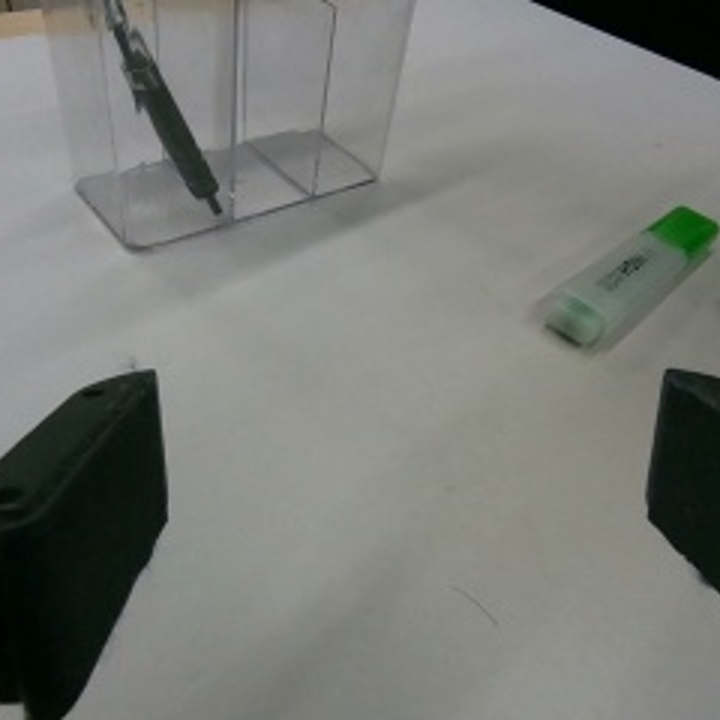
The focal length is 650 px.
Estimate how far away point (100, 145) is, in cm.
22.1
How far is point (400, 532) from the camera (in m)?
0.176
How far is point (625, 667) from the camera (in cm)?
15.8
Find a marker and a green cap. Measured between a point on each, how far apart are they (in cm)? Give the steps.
Marker: at (625, 283), depth ≈ 25.0 cm
Green cap: at (685, 229), depth ≈ 28.6 cm
Offset across the image ≈ 5.0 cm
Depth offset = 28.6 − 25.0 = 3.6 cm
Distance = √(offset across the image² + depth offset²) = √(5.0² + 3.6²) = 6.2 cm
